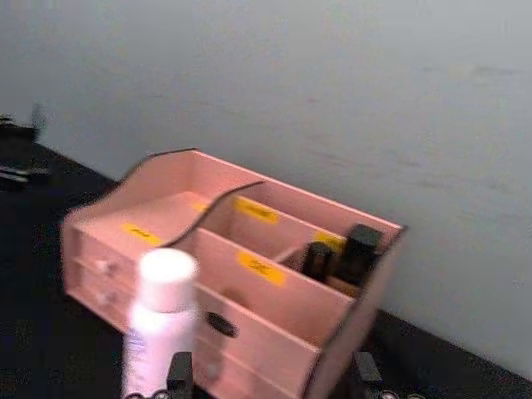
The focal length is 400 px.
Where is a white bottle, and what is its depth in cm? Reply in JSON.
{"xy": [163, 312], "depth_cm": 23.3}
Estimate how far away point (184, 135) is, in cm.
61.1
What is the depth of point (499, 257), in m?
0.42
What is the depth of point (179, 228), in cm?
41.8
